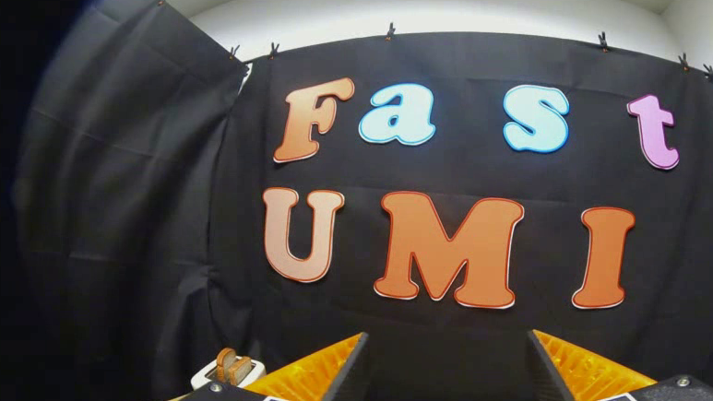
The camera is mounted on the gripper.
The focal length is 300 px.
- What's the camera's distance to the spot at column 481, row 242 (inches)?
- About 27.5 inches.
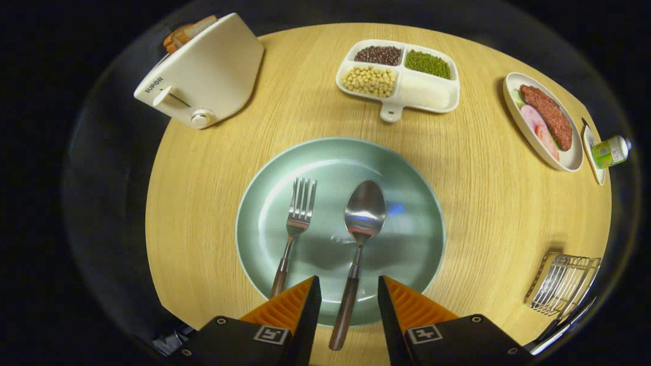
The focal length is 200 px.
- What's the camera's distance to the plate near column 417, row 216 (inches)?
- About 6.9 inches.
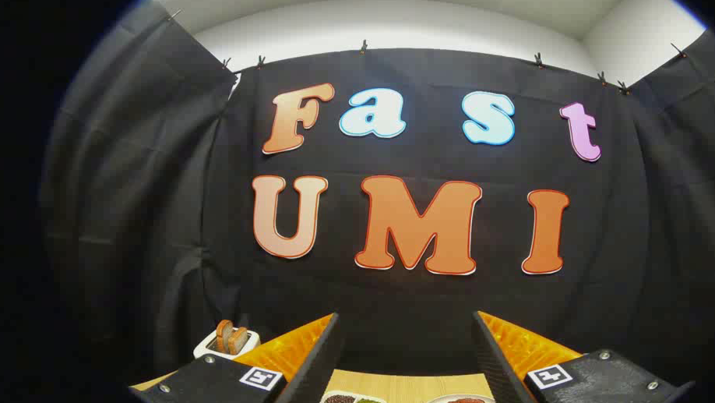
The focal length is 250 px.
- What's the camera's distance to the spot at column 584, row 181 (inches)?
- About 24.2 inches.
